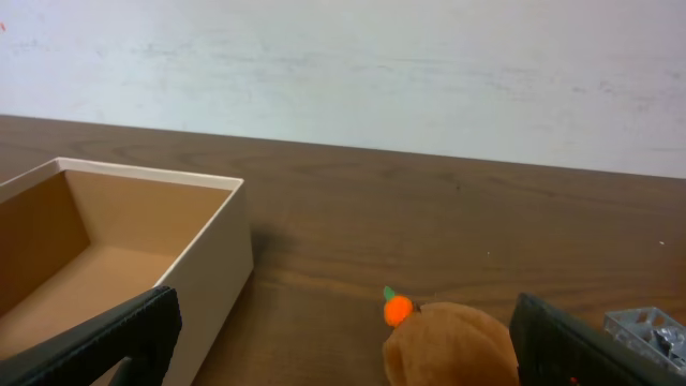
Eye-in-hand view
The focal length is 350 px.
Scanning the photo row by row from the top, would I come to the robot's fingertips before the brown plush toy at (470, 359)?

yes

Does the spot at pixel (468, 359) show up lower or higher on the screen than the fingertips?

lower

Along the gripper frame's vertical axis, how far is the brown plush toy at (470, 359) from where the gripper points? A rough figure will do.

9 centimetres down

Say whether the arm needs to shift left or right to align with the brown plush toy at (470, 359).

right

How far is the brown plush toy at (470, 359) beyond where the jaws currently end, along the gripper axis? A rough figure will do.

6 centimetres

